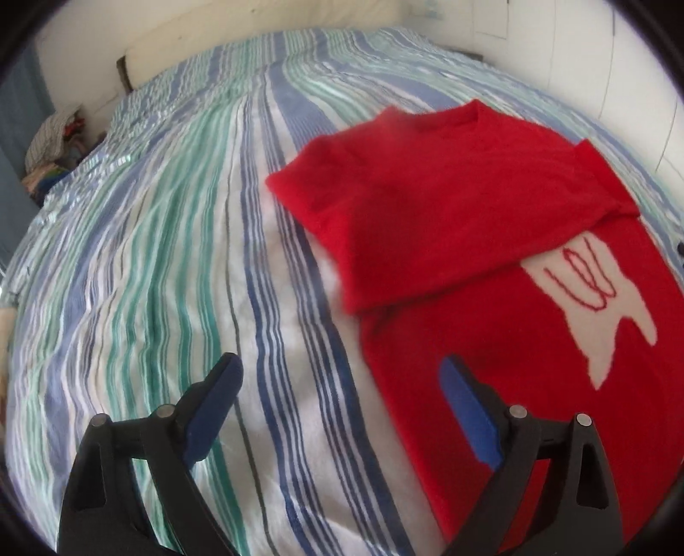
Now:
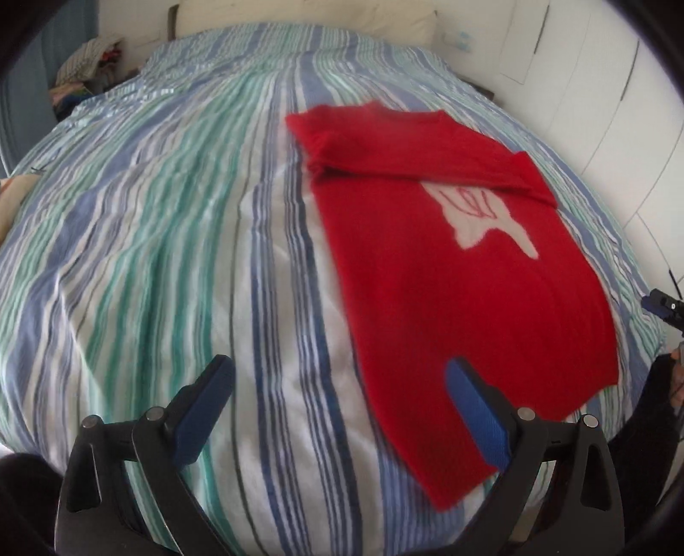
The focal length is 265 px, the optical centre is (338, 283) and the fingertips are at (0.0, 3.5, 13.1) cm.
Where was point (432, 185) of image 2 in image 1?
[536, 263]
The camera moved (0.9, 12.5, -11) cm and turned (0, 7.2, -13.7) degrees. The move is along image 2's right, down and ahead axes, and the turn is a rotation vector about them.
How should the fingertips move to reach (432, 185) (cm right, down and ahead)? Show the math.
Match in image 1: (536, 263)
Lens distortion: too large to triangulate
Depth ~ 26.4 cm
Right of the camera ~ 10.4 cm
Down from the camera ~ -10.8 cm
Offset = (right, down, depth) - fingertips = (10.4, -10.8, 26.4) - (0.0, 3.5, 13.1) = (10.4, -14.3, 13.3) cm
Would the fingertips close on that exact spot? no
